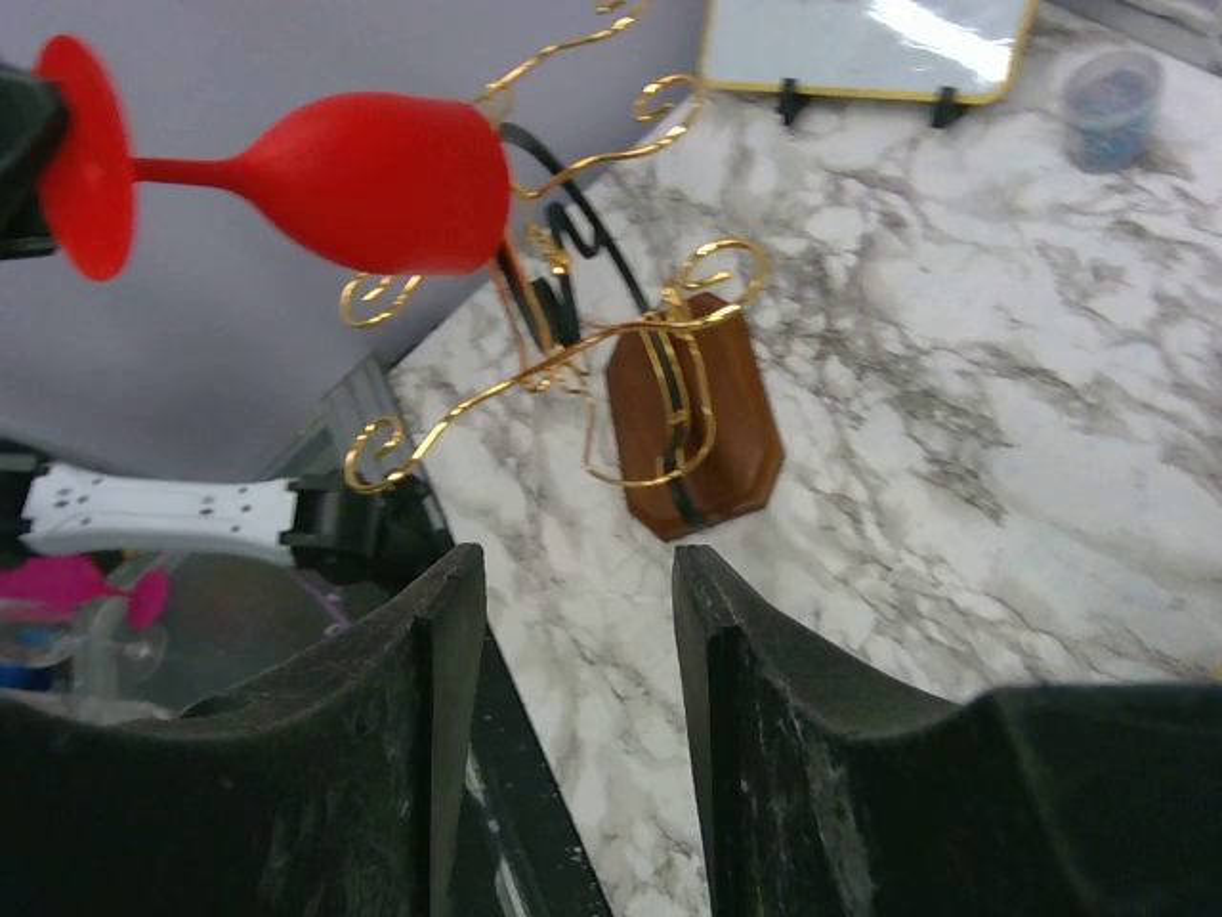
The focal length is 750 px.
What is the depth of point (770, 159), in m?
0.707
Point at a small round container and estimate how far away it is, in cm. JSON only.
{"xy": [1114, 94], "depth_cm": 51.7}
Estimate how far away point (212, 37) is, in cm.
61.1
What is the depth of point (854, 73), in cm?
64.8
